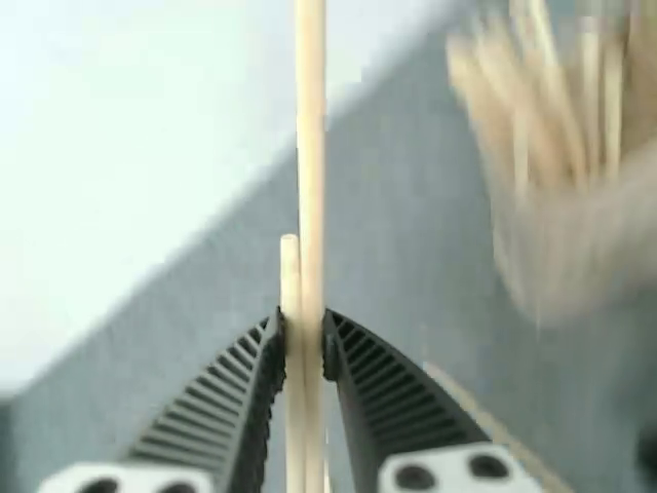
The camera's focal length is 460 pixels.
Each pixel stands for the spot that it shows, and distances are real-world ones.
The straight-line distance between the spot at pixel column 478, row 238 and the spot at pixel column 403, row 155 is 10 cm.
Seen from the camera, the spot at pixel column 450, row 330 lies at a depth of 34 cm.
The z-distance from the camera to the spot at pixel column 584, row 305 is 32 cm.
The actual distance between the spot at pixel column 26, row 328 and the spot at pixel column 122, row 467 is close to 50 cm.
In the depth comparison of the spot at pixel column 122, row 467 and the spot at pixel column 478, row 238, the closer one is the spot at pixel column 122, row 467.
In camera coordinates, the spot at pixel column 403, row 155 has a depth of 41 cm.
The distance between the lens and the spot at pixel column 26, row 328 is 48 cm.
